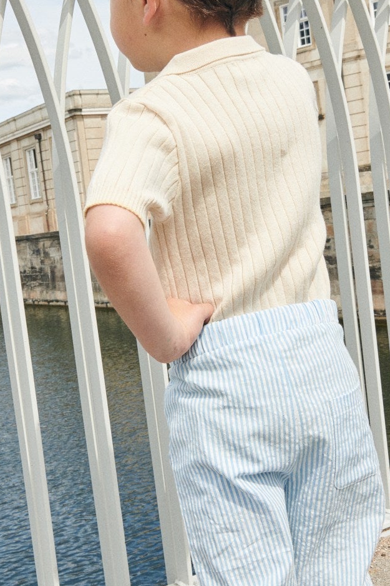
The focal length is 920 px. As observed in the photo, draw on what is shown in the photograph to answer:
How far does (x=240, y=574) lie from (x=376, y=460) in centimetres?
33

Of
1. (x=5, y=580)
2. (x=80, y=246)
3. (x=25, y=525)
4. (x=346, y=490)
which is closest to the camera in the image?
(x=346, y=490)

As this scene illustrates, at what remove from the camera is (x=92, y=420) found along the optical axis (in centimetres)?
255

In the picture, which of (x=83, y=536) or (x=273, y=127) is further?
(x=83, y=536)

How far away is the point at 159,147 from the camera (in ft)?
4.68

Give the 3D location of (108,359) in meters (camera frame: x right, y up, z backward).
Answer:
(-1.28, -0.98, -13.71)

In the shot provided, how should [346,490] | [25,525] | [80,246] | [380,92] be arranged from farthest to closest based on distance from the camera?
[25,525]
[380,92]
[80,246]
[346,490]

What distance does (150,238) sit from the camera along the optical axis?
5.28 feet

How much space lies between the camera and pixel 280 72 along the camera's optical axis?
1586 millimetres

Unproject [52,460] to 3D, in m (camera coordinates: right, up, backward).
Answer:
(-1.32, -1.54, -8.57)

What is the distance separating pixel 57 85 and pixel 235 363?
1323mm

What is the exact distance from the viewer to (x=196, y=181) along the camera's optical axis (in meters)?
1.49

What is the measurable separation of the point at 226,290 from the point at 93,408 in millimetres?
1104

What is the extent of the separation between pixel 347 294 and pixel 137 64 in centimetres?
156

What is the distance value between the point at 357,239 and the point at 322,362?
5.36 ft

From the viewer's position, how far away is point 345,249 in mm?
3209

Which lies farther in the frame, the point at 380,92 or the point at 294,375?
the point at 380,92

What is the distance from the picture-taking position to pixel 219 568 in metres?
1.54

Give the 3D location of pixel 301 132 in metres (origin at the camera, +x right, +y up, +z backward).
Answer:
(0.18, 0.28, -1.59)

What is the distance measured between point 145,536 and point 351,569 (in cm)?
476

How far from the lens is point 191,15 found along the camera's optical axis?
60.0 inches

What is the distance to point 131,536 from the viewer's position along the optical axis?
631 cm

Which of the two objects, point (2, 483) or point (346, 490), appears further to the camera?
point (2, 483)
